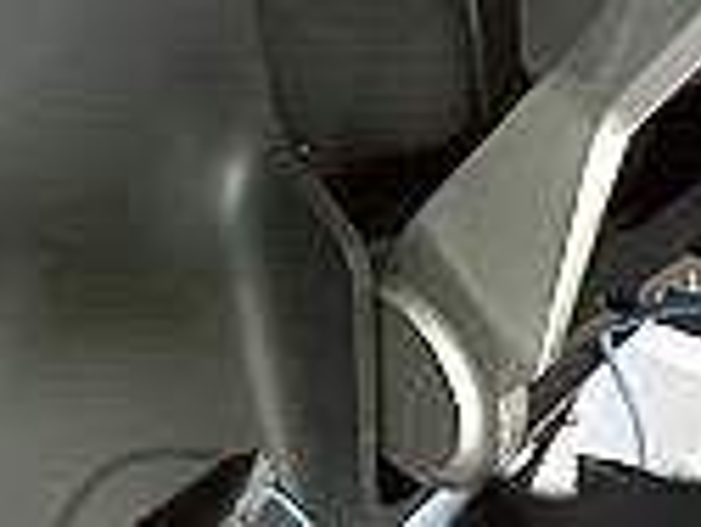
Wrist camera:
I need to know if the spot at (8, 327) is closer than 8.2 centimeters to the camera. Write 1 for yes and 0 for no.
Answer:
0
Camera-to-spot at (681, 423) range, in centimetres?
Answer:
Maybe 85.9 centimeters.
how far behind the spot at (126, 92), depth-wise, is the spot at (440, 170), in centimetres?
Answer:
16.2 centimeters farther.
Say which is nearer to the lens: the spot at (642, 255) or the spot at (501, 70).
Answer:
The spot at (642, 255) is closer to the camera.
Depth of the spot at (19, 238) from the viewer, in centimetres?
Answer:
Approximately 15.5 centimeters.
If you measured straight from the spot at (440, 170) to the spot at (126, 92) with a ruler, what would you get, in centimetres?
Answer:
That's roughly 21.1 centimeters.
how far between the spot at (642, 255) and the spot at (8, 327)
In centimetres, please.
Answer:
Looks like 20.4 centimeters.
